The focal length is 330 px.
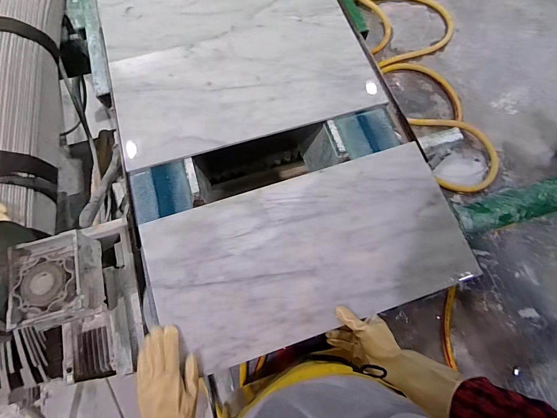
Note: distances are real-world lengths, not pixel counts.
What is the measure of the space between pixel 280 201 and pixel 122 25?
61.5 centimetres

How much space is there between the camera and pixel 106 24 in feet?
2.67

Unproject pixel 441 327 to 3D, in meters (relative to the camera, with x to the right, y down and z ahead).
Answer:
(0.638, 0.463, 1.271)

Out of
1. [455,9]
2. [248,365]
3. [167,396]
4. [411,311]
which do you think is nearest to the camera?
[167,396]

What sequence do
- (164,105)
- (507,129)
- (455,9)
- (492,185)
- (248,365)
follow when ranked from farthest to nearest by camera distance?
(455,9)
(507,129)
(492,185)
(248,365)
(164,105)

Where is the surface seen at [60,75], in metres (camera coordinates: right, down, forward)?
(-0.660, -0.403, 0.984)

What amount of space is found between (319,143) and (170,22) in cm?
49.1

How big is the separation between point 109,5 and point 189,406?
3.074 ft

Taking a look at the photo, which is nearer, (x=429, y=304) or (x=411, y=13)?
(x=429, y=304)

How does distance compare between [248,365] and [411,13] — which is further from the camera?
[411,13]

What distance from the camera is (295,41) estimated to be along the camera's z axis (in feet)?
2.64

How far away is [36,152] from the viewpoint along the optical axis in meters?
0.80

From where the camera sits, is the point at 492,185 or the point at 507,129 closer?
the point at 492,185

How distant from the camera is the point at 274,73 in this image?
77.2 centimetres

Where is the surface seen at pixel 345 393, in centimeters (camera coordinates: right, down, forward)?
(7.8, 21.3, 37.7)

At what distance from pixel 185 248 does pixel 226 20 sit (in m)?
0.59

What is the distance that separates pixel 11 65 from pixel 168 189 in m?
0.57

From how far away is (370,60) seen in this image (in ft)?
2.54

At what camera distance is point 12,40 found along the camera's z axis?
2.751 ft

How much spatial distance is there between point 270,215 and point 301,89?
0.32m

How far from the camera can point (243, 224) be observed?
641 mm

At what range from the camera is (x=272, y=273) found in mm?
615

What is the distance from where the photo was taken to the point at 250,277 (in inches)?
24.06
